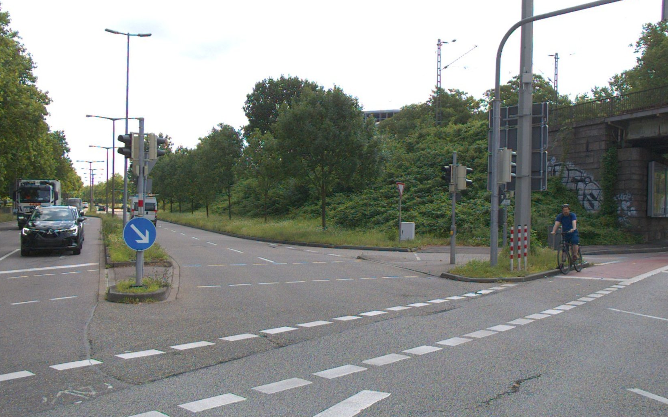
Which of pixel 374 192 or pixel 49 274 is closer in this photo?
pixel 49 274

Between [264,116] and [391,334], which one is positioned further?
[264,116]

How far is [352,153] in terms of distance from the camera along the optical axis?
125 ft

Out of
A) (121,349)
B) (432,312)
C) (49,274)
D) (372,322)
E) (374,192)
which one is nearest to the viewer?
(121,349)

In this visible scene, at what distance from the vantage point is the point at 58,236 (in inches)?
866

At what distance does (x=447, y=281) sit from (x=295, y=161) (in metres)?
23.3

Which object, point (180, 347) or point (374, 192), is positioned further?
point (374, 192)

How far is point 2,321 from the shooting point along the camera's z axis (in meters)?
9.32

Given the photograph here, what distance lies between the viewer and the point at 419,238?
1275 inches

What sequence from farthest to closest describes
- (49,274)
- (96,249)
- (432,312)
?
(96,249)
(49,274)
(432,312)

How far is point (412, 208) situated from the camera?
3760 centimetres

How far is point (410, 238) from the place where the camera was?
32.5 metres

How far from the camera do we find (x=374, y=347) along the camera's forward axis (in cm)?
752

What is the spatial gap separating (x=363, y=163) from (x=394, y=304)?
90.1ft

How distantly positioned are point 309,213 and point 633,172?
2267 centimetres

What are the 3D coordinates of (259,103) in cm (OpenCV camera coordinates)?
(-809, -1091, 7094)

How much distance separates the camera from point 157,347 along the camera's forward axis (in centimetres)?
751

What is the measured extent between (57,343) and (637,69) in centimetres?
6083

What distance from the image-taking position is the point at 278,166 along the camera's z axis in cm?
3971

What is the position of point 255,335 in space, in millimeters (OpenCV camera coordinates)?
(-997, 1541, 8252)

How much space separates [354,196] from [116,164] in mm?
30244

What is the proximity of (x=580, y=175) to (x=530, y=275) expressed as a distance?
22.8 metres

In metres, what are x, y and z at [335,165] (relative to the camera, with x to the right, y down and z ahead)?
(0.05, -2.36, 37.46)
